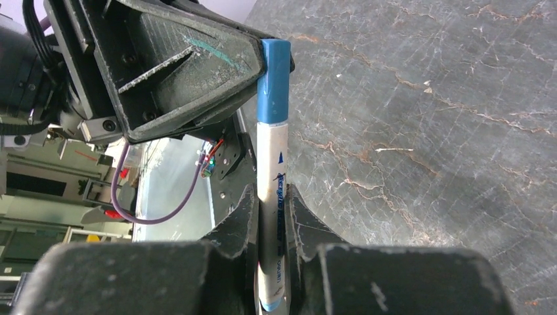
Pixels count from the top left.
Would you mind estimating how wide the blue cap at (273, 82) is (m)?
The blue cap at (273, 82): about 0.011 m.
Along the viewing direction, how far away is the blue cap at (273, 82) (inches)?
4.1 in.
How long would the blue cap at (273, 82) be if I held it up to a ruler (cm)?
Estimated 3.0 cm.
